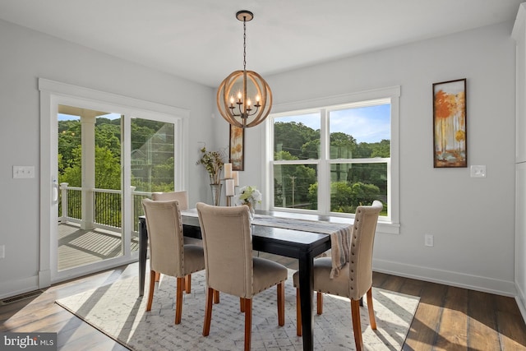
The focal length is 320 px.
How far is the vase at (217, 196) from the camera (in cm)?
502.0
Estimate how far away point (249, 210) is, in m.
2.809
